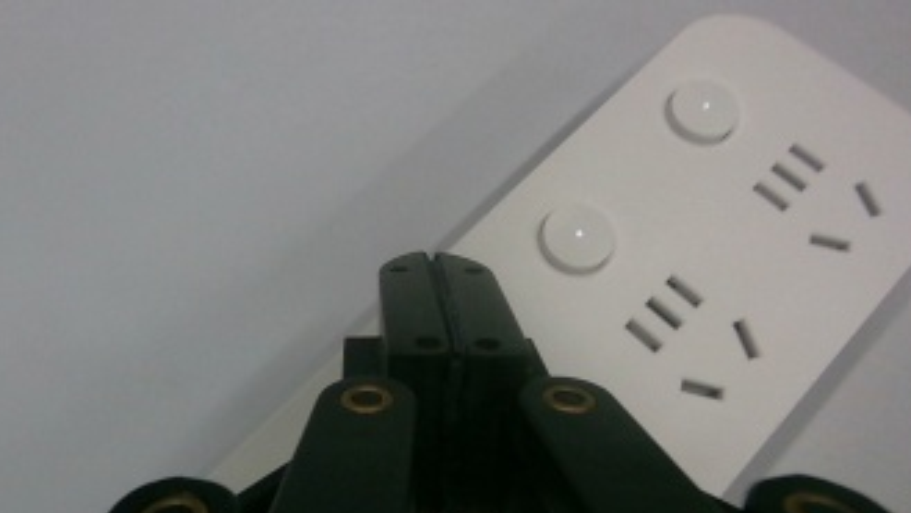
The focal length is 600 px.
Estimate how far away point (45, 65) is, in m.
0.178
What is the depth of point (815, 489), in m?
0.062
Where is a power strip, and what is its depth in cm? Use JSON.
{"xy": [704, 242], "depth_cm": 12.1}
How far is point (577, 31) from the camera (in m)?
0.176
